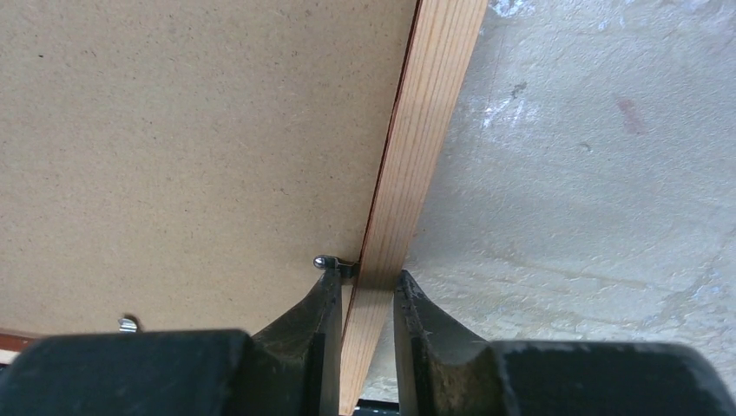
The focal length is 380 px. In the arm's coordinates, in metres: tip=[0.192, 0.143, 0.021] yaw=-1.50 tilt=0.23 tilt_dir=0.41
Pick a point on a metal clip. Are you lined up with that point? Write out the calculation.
Metal clip: at (325, 262)
Going straight down, the gripper lands at: (370, 279)
Offset right in the image ≈ -0.018 m
Offset up in the image ≈ 0.003 m
Image right, in the arm's axes = (cos(yaw), sin(yaw)) = (cos(-1.50), sin(-1.50)) = (0.071, -0.997)
Image up, in the arm's axes = (-sin(yaw), cos(yaw)) = (0.997, 0.071)
Move = offset right × image right + offset up × image up = -0.018 × (0.071, -0.997) + 0.003 × (0.997, 0.071) = (0.002, 0.018) m
New position = tip + move = (0.192, 0.143) + (0.002, 0.018) = (0.194, 0.161) m
Distance to move = √(0.002² + 0.018²) = 0.018 m
Lined up (within 0.02 m)? 0.018 < 0.02, so yes
